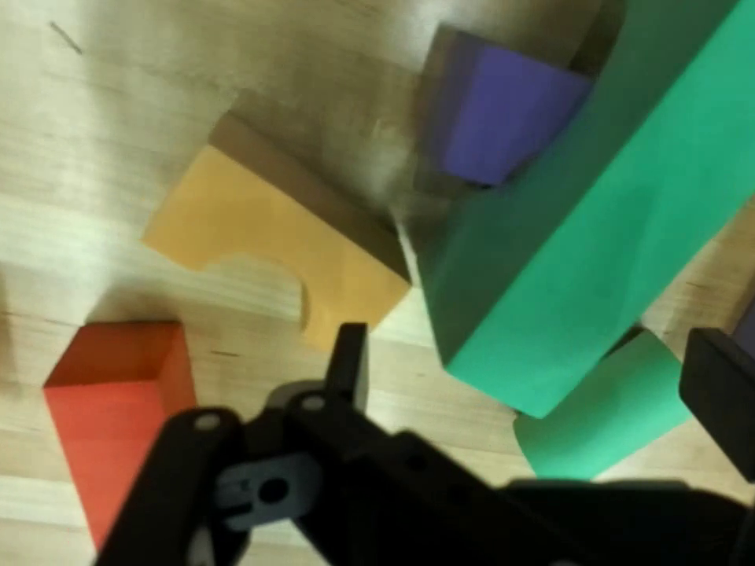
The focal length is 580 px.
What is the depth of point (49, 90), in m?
0.177
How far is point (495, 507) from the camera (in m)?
0.080
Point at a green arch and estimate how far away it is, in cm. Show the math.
Position in the image: (650, 205)
Opposite edges: (589, 96), (726, 223)
Apparent size = sqrt((726 - 589)^2 + (223 - 96)^2) = 187 px
True size: about 4.7 cm
Depth = focal length * true size / apparent size = 580 * 4.7 / 187 = 14.6 cm
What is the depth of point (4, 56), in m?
0.171
